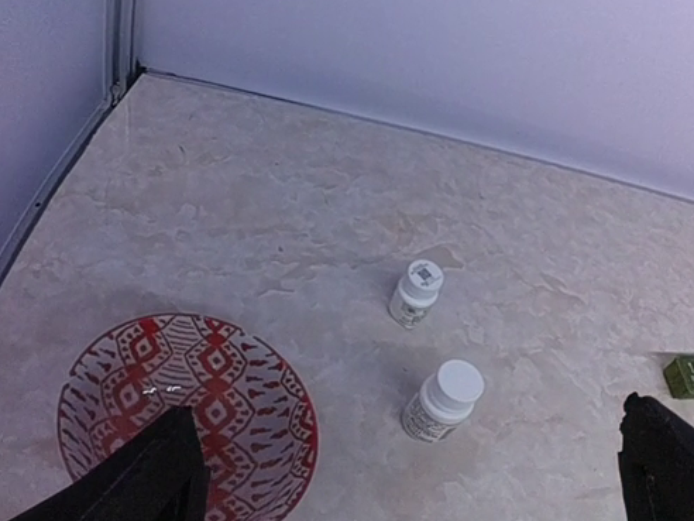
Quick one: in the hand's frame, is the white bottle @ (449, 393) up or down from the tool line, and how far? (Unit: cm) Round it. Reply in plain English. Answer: The up/down move of the end effector in its own frame that lines it up with the white bottle @ (449, 393) is 13 centimetres down.
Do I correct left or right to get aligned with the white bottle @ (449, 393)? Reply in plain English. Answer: Going by the photo, right.
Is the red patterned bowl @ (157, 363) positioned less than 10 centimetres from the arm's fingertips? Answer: No
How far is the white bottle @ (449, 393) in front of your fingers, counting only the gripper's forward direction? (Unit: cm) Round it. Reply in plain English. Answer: 12 centimetres ahead.
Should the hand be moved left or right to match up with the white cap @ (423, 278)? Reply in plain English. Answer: Right!
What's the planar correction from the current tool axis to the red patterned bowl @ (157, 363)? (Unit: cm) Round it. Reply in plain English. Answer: You'd move 13 centimetres to the left and 9 centimetres down.
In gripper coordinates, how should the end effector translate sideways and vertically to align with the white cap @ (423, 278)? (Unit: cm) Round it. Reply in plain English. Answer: To line the gripper up with the white cap @ (423, 278) in its own frame, it should move 1 centimetre to the right and 11 centimetres down.
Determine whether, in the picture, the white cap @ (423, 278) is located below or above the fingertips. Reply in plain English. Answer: The white cap @ (423, 278) appears above the fingertips in the picture.
